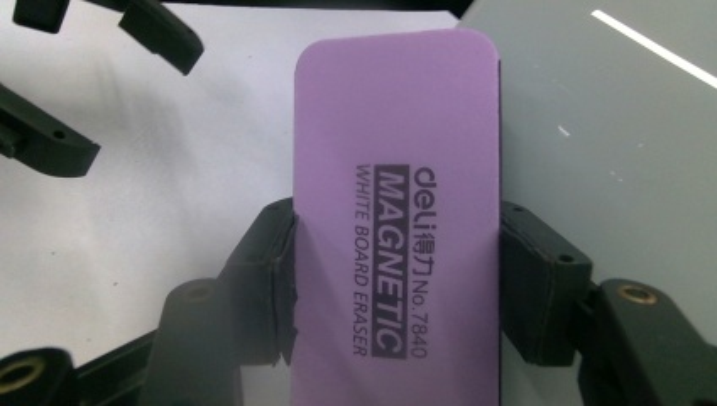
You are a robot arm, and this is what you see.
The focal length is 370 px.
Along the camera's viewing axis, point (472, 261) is 7.5 cm out.
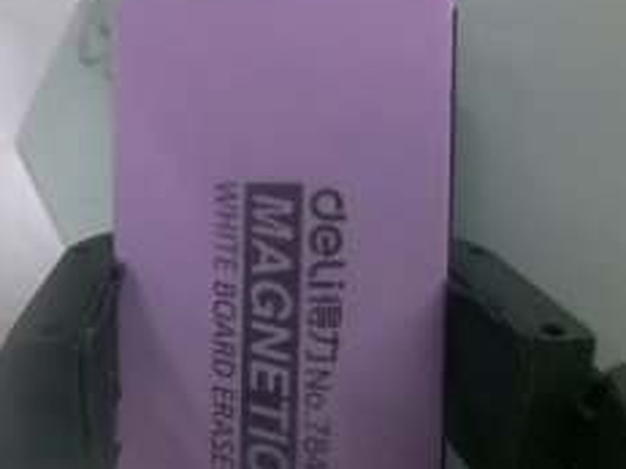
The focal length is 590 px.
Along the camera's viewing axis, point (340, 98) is 7.8 cm out.
